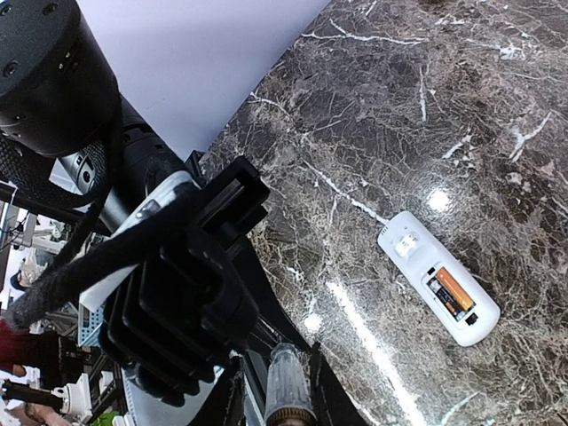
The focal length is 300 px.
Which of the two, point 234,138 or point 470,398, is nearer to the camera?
point 470,398

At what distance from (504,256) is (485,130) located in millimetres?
129

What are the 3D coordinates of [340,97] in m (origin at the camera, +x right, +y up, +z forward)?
(0.093, 0.167, 0.408)

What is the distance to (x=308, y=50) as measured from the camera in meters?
0.500

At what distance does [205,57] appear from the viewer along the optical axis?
1.759 feet

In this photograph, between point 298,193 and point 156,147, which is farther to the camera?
point 298,193

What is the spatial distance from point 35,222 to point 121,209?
84.1 cm

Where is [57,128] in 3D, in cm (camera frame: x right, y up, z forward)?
(-8.7, 3.4, 9.6)

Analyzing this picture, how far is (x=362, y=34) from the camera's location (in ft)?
1.362

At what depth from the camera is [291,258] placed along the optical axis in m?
0.380

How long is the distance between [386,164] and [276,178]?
0.176 metres

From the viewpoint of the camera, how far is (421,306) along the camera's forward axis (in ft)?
0.821

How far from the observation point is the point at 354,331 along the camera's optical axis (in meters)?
0.289

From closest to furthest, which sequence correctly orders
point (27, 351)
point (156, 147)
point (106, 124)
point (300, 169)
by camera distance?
point (106, 124)
point (156, 147)
point (300, 169)
point (27, 351)

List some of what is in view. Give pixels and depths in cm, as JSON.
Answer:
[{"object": "handle", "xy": [286, 377], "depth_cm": 9.3}]

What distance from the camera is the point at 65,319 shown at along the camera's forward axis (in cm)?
256.7

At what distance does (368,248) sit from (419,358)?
126mm

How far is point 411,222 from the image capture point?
268 mm
